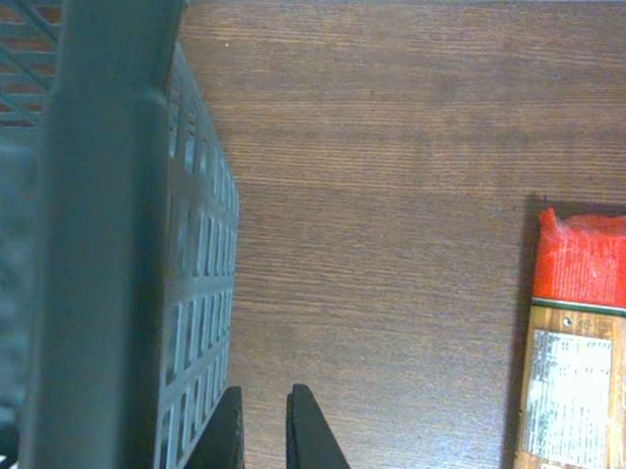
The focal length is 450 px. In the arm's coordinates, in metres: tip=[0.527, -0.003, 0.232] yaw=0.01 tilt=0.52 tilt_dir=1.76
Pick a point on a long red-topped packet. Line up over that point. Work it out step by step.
Long red-topped packet: at (600, 358)
Going straight down, the gripper lands at: (309, 320)
Offset right in the image ≈ 0.183 m
Offset up in the image ≈ -0.020 m
Image right, in the arm's axes = (cos(yaw), sin(yaw)) = (cos(0.01), sin(0.01)) = (1.000, 0.010)
Image up, in the arm's axes = (-sin(yaw), cos(yaw)) = (-0.010, 1.000)
Move = offset right × image right + offset up × image up = 0.183 × (1.000, 0.010) + (-0.020) × (-0.010, 1.000) = (0.183, -0.018) m
Goal = tip + move = (0.527, -0.003) + (0.183, -0.018) = (0.710, -0.021) m
Length of the move = √(0.183² + (-0.018)²) = 0.184 m
Lined up already (within 0.02 m)? 0.184 ≥ 0.02, so no
